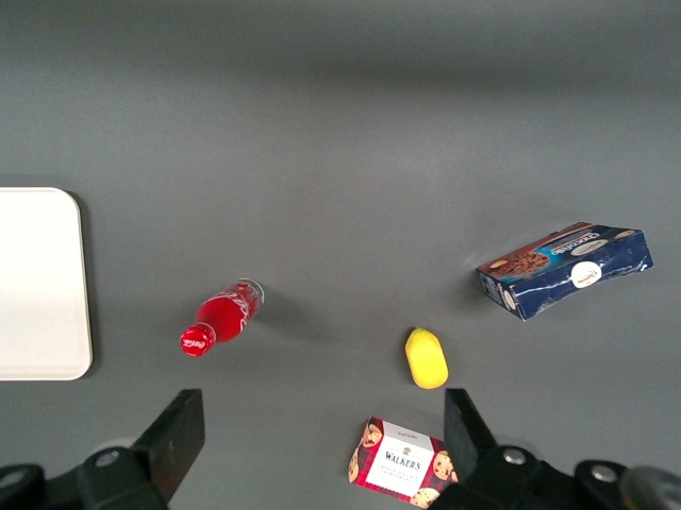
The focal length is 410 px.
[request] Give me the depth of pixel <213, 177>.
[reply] 21.3 inches
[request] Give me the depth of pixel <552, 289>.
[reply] 17.2 inches
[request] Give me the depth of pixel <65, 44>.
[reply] 20.3 inches
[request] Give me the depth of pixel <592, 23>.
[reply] 20.5 inches
